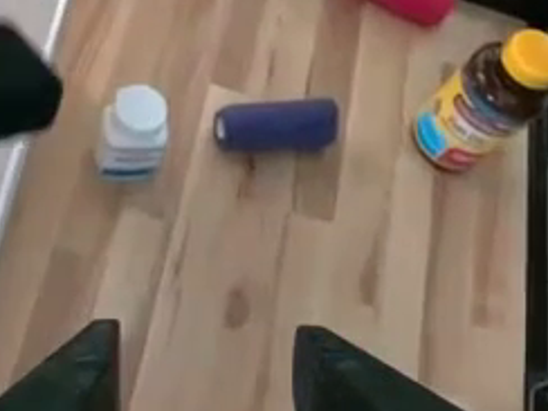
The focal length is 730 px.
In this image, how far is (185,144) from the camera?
625 mm

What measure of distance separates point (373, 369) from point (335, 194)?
567 millimetres

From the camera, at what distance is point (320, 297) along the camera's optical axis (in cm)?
60.6

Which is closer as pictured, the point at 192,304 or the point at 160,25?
the point at 192,304

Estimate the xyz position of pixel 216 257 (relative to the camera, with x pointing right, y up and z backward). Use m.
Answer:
(-0.048, -0.042, -0.590)

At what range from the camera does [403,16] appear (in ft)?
2.54

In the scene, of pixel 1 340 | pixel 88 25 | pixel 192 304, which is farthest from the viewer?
pixel 88 25

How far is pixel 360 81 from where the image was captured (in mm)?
720

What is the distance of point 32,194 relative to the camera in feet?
1.83

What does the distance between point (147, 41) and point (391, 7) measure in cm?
25.9

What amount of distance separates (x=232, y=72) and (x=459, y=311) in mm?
288

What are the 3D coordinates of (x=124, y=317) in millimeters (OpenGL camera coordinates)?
(-114, -86, -541)

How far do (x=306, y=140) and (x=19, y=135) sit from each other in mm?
404

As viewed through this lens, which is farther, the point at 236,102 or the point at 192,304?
the point at 236,102

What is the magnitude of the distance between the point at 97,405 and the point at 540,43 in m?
0.60

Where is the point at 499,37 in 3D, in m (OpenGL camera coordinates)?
(0.229, 0.174, -0.809)

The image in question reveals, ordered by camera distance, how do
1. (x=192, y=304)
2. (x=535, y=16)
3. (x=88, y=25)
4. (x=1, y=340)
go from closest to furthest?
(x=1, y=340), (x=192, y=304), (x=88, y=25), (x=535, y=16)

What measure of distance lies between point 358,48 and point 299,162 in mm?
152

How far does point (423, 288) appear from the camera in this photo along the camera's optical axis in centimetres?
64.5

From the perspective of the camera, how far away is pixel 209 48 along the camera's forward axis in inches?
26.67

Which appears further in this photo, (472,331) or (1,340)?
(472,331)

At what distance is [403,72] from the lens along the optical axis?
0.74 meters

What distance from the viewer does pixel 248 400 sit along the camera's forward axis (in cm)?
54.9
